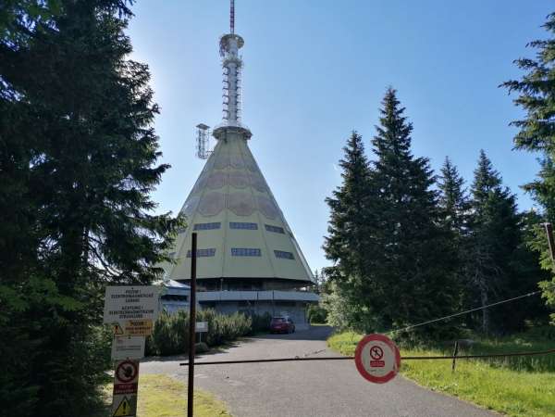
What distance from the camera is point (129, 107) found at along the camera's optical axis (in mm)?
10320

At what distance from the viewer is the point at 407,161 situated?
2212 cm

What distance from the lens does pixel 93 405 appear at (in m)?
8.48

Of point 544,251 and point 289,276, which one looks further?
point 289,276

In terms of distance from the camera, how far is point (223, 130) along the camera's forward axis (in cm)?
7012

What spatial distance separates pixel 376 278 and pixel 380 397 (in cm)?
1078

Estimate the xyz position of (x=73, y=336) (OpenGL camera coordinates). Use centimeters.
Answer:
(-420, -264, -816)

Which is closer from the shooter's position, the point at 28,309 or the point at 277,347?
the point at 28,309

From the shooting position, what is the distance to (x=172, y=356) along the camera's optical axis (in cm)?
1866

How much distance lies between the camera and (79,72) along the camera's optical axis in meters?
6.73

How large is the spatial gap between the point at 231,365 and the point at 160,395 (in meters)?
5.84

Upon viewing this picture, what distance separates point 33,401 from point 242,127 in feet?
217

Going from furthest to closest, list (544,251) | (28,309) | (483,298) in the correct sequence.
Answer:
(483,298) > (544,251) > (28,309)

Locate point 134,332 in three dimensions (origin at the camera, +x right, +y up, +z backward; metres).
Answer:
(-2.03, -1.76, -5.64)

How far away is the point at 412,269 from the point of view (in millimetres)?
20062

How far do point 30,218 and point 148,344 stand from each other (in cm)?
1374

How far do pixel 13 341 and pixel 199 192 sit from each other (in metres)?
58.0

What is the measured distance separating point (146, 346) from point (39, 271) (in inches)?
526

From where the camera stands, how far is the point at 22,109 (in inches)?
231

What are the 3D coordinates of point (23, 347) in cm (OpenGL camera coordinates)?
(-383, -210, -598)

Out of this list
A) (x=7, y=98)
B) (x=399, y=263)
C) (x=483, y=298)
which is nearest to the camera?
(x=7, y=98)

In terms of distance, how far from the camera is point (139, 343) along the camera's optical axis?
5637mm

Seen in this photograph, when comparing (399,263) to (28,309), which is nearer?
(28,309)
